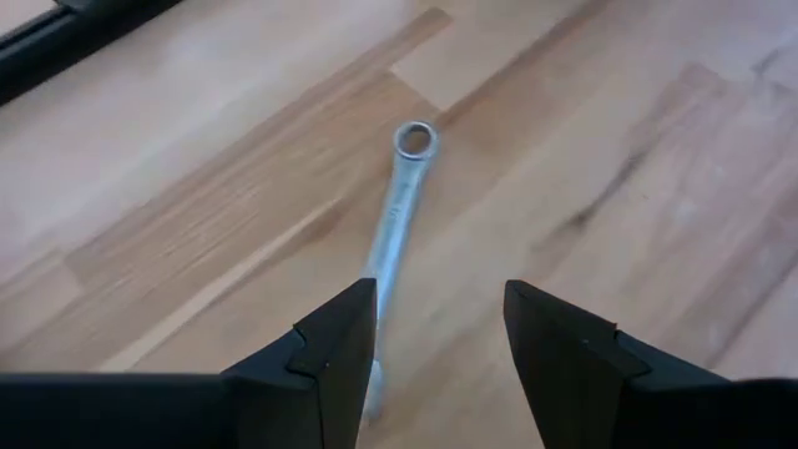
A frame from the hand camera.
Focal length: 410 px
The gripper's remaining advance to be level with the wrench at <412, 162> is 0.085 metres.
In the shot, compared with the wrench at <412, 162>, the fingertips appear lower.
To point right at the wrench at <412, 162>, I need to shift 0.006 metres left and 0.021 metres up.
